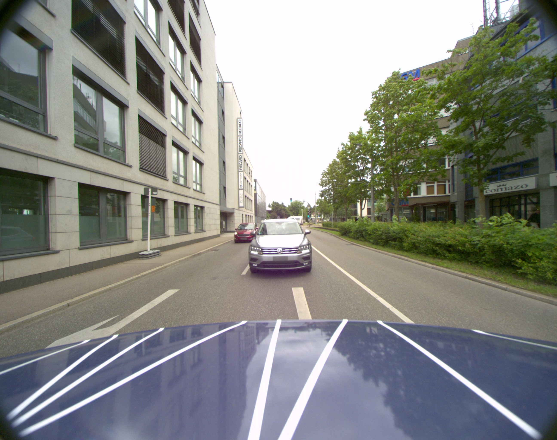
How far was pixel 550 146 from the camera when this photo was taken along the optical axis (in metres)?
11.1

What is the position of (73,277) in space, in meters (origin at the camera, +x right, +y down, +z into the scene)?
(-6.05, 1.62, 5.74)

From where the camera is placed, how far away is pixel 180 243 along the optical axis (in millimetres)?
11968

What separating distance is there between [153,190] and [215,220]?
907 cm

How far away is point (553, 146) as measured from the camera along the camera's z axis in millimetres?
10919

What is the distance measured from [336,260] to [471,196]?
18.1m

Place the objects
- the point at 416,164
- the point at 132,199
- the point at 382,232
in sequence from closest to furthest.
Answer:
the point at 132,199, the point at 382,232, the point at 416,164

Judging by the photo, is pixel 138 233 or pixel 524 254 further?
pixel 138 233

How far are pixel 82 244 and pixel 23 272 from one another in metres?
1.73

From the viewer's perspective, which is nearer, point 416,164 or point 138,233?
point 138,233

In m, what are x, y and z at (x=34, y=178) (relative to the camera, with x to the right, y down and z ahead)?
(-6.14, -1.09, 4.89)

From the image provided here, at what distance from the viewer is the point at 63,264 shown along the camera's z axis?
553 cm

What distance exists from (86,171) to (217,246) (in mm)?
7860

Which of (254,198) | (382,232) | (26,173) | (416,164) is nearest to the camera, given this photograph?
(26,173)

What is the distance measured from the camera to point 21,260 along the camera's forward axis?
4739 millimetres

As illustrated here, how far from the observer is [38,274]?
16.2ft

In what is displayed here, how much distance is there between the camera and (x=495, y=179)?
1398 centimetres

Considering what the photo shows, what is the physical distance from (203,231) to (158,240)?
6256mm

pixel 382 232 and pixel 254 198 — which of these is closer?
pixel 382 232

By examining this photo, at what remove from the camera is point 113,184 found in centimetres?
724

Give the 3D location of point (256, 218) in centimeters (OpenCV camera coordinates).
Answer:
(-653, -98, 5487)

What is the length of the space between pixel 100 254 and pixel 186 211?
6902mm

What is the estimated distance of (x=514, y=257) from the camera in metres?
4.55
